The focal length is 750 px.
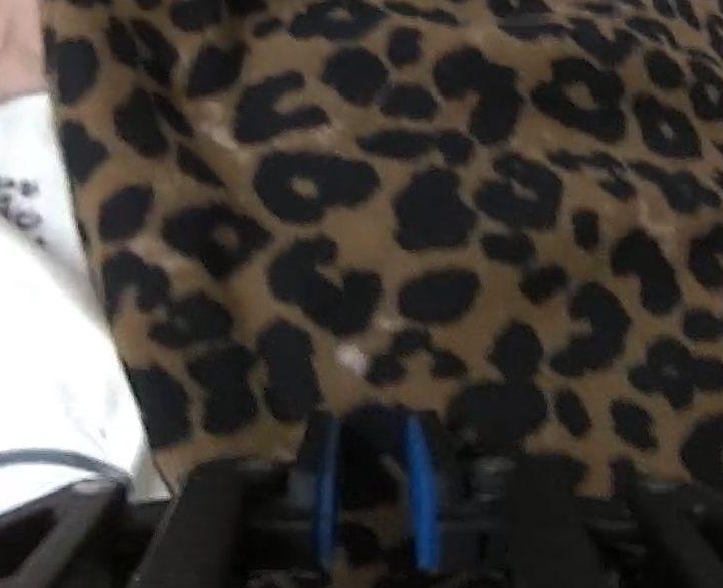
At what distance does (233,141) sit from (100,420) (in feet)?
0.26

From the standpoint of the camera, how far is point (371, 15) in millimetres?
208

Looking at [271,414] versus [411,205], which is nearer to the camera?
[271,414]

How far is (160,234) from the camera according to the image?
0.17 meters

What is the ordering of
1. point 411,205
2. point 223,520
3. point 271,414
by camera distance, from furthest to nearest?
point 411,205, point 271,414, point 223,520

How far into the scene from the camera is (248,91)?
19.7 cm

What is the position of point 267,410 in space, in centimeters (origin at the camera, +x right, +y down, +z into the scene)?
(-2.0, 2.6, 16.1)

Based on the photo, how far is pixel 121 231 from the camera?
0.17 meters

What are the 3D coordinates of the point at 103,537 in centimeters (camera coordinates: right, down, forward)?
(-3.2, 3.0, 8.5)

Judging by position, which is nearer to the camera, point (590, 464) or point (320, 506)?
point (320, 506)

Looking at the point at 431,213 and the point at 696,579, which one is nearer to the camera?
the point at 696,579

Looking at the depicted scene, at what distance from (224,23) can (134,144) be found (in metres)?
0.05

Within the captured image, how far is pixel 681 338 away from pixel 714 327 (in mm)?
13

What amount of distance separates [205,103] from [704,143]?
157 millimetres

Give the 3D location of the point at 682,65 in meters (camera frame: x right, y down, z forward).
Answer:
(0.105, -0.073, 0.219)

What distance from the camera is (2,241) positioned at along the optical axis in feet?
0.61

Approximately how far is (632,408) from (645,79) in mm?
105

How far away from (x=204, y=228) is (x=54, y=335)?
50mm

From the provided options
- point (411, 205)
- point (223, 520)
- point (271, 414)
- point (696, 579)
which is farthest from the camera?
point (411, 205)

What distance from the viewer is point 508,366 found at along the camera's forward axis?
18.0 centimetres

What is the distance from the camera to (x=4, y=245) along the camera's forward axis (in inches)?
7.33

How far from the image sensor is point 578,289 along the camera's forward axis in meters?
0.19

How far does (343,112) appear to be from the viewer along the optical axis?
7.80 inches
